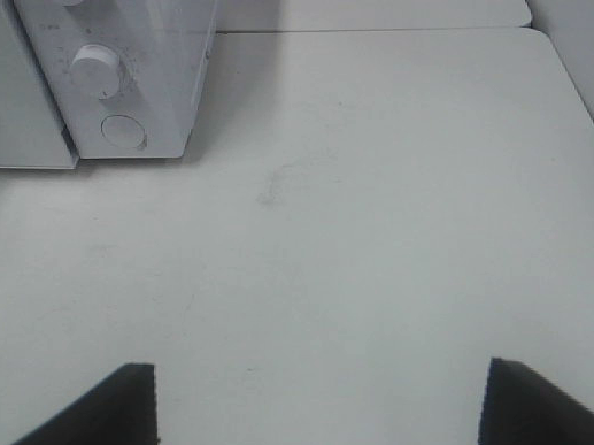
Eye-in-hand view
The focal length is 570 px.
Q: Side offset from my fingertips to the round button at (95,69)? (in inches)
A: Looks like 6.4 in to the left.
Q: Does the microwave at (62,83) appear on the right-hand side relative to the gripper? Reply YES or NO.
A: NO.
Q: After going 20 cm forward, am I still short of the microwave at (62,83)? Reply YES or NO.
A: YES.
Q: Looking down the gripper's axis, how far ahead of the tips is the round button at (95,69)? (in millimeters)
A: 362 mm or so.
